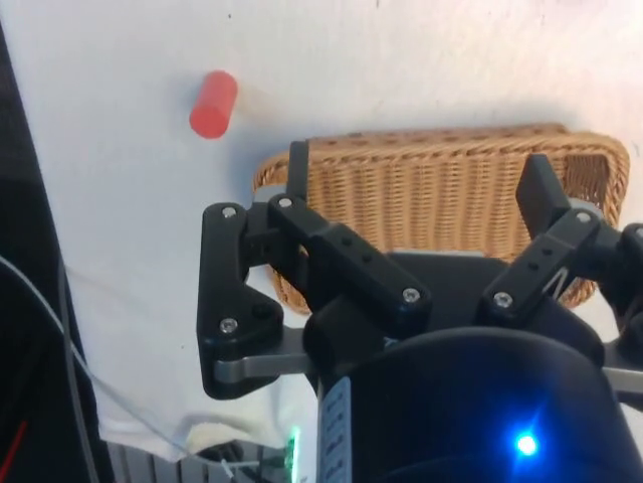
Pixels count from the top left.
How far from the camera would you say the surface at (x=560, y=61) is, in cm? Answer in a sentence. It's roughly 47.9 cm from the lens.
How far from the camera would you say the surface at (x=467, y=390) is, in cm? Answer in a sentence. It's roughly 10.7 cm from the lens.
How far from the camera would you say the surface at (x=101, y=405) is, in cm? Answer in a sentence. It's roughly 82.1 cm from the lens.
How far from the camera would you say the basket near (x=442, y=191) is, in cm? Answer in a sentence. It's roughly 55.6 cm from the lens.
How far from the camera would you say the surface at (x=31, y=190) is, in cm? Answer in a sentence. It's roughly 137.4 cm from the lens.
How far from the camera would you say the surface at (x=470, y=448) is, in cm? Answer in a sentence. It's roughly 9.9 cm from the lens.
Give the depth of the surface at (x=273, y=142) relative to the camera. Report lengths in cm. Answer in a sentence. It's roughly 54.1 cm from the lens.
